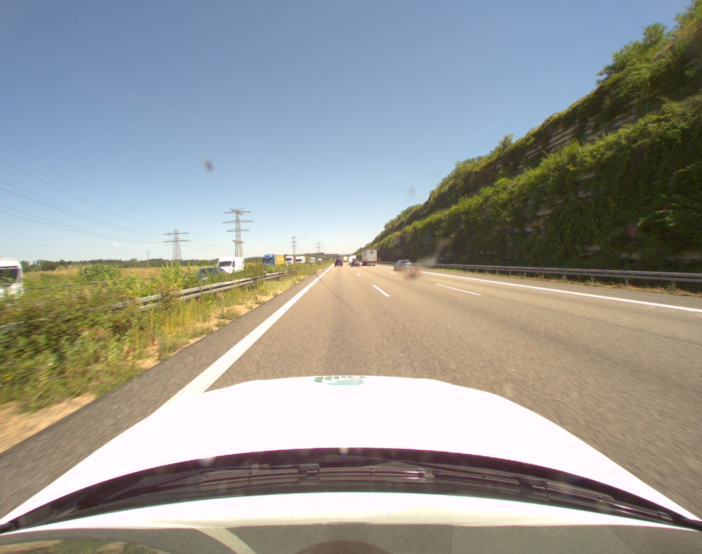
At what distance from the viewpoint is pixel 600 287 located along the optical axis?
51.0 ft

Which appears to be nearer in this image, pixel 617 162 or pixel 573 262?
pixel 617 162

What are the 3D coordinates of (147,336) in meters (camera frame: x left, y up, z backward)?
(3.77, -1.08, -5.67)

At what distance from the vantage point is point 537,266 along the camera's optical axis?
26114mm

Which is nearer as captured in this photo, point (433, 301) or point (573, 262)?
point (433, 301)

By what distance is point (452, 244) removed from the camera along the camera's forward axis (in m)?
43.3

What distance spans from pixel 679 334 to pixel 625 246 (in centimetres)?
1616

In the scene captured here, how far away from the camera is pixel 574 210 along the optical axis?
22748mm

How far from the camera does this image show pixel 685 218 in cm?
1472

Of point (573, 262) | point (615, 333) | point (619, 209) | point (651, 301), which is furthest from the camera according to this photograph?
point (573, 262)

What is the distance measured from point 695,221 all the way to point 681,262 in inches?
110

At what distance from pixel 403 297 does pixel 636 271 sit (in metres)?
14.0

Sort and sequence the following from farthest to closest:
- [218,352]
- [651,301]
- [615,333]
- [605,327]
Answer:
1. [651,301]
2. [605,327]
3. [615,333]
4. [218,352]

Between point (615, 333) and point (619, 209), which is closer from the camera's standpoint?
point (615, 333)

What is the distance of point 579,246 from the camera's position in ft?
72.7

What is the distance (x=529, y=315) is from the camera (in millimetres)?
8445

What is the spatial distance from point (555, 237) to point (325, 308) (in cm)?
2211

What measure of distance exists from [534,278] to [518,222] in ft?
31.0

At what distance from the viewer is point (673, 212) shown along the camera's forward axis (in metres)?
15.7

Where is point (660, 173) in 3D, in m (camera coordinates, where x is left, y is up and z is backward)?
(-16.09, 5.37, -16.98)

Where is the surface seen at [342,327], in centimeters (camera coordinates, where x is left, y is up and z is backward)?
(24, -112, -724)

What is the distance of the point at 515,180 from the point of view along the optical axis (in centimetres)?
3249

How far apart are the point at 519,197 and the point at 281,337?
3044 centimetres
